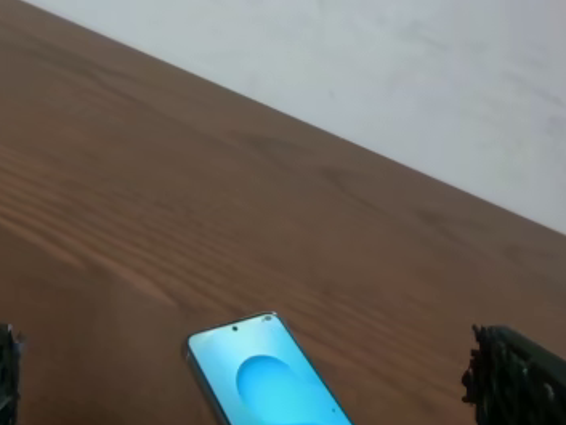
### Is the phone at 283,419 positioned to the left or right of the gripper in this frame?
right

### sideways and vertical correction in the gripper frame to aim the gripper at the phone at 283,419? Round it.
right: 0.02 m; down: 0.16 m

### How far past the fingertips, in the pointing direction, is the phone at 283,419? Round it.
0.12 m

